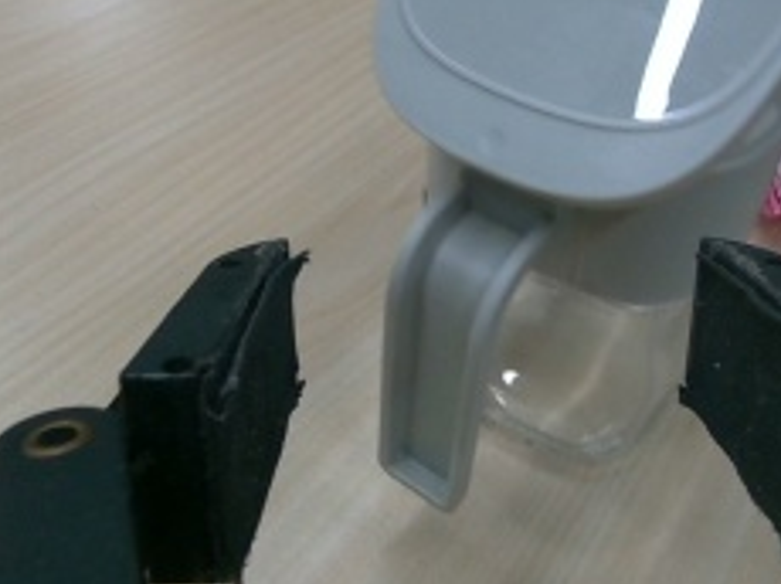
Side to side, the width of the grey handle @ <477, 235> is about 0.022 m.
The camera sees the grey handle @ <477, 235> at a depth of 0.136 m.
